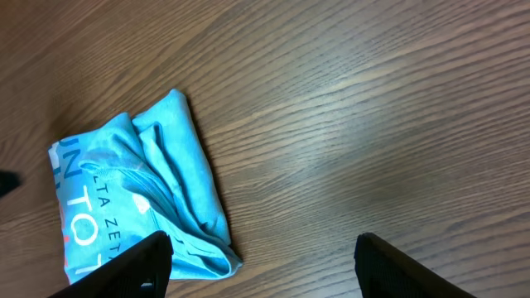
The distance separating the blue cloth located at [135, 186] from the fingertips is 25 cm.
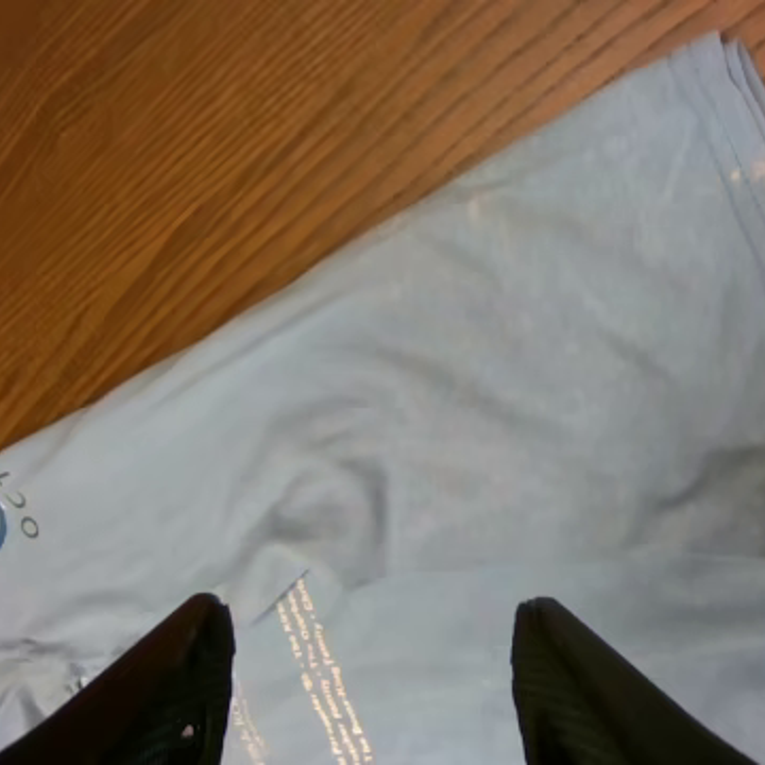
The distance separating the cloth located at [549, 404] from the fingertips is 19 cm.
